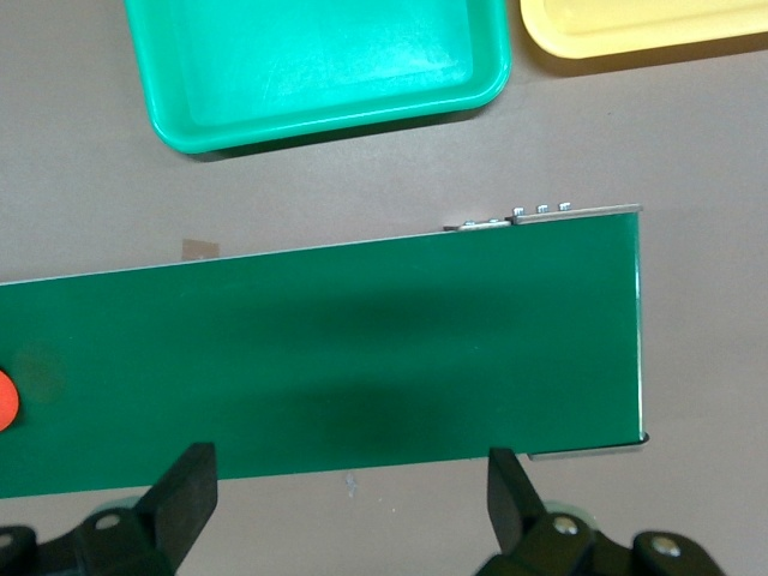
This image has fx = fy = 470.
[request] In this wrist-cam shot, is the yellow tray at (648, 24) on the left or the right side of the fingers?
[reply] right
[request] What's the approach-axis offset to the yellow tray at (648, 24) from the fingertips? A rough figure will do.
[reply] 18 centimetres
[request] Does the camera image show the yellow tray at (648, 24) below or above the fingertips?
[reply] above
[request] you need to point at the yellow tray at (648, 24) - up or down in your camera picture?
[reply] up
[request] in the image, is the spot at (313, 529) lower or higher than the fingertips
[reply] lower
